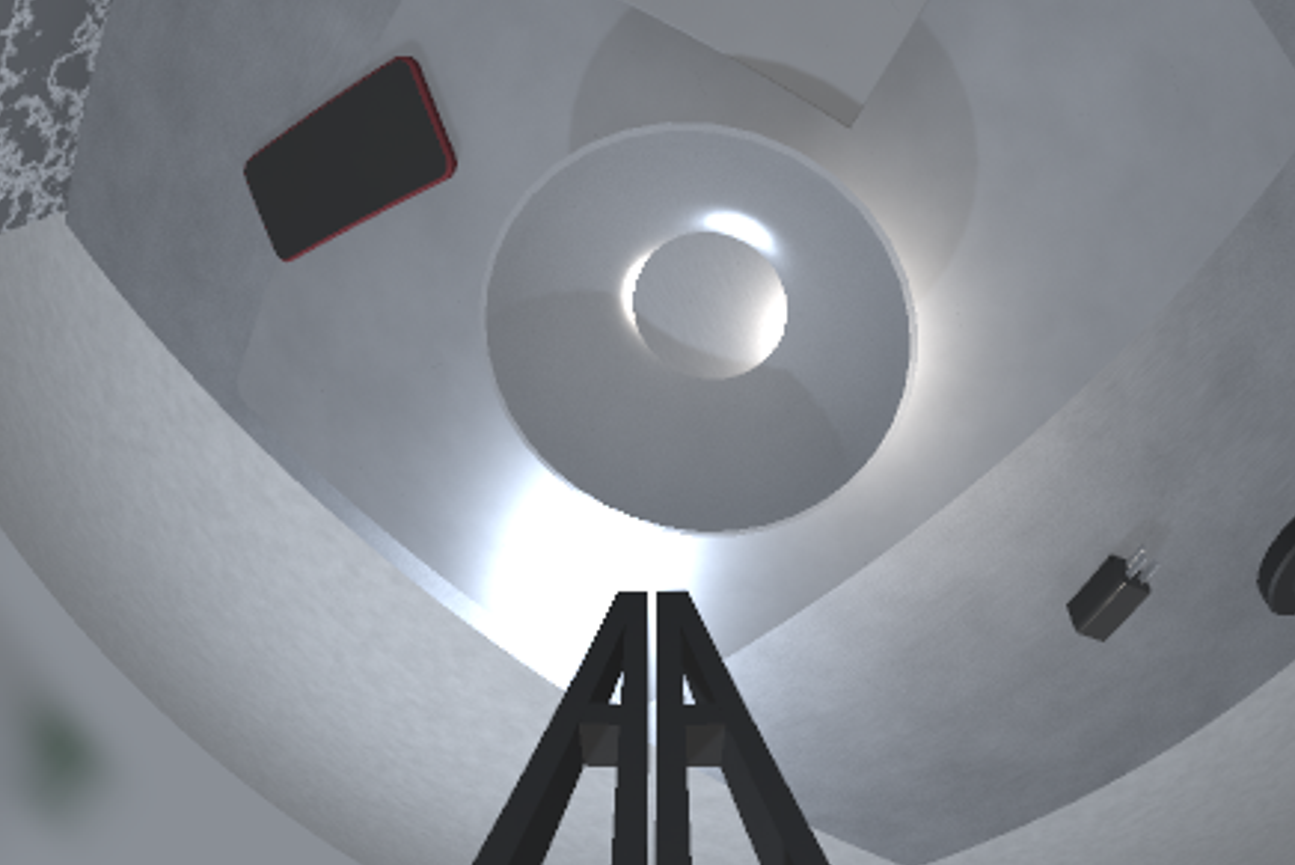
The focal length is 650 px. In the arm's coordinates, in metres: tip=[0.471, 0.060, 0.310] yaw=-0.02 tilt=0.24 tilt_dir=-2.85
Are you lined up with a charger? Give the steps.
Charger: at (1112, 595)
Where the gripper would land: (761, 246)
Error right in the picture ≈ 0.228 m
Error up in the picture ≈ -0.176 m
Picture right, in the arm's axes = (cos(yaw), sin(yaw)) = (cos(-0.02), sin(-0.02)) = (1.000, -0.020)
Picture up, in the arm's axes = (-sin(yaw), cos(yaw)) = (0.020, 1.000)
Move = error right · picture right + error up · picture up = 0.228 · (1.000, -0.020) + (-0.176) · (0.020, 1.000) = (0.224, -0.181) m
Target = tip + move = (0.471, 0.060) + (0.224, -0.181) = (0.695, -0.121) m
Length of the move = √(0.224² + (-0.181)²) = 0.288 m
Lined up (within 0.02 m)? 0.288 ≥ 0.02, so no
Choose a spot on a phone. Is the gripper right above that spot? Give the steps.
Phone: at (351, 159)
Where the gripper would land: (761, 246)
Error right in the picture ≈ -0.215 m
Error up in the picture ≈ 0.043 m
Picture right, in the arm's axes = (cos(yaw), sin(yaw)) = (cos(-0.02), sin(-0.02)) = (1.000, -0.020)
Picture up, in the arm's axes = (-sin(yaw), cos(yaw)) = (0.020, 1.000)
Move = error right · picture right + error up · picture up = -0.215 · (1.000, -0.020) + 0.043 · (0.020, 1.000) = (-0.214, 0.047) m
Target = tip + move = (0.471, 0.060) + (-0.214, 0.047) = (0.257, 0.107) m
Length of the move = √((-0.214)² + 0.047²) = 0.219 m
Lined up (within 0.02 m)? 0.219 ≥ 0.02, so no
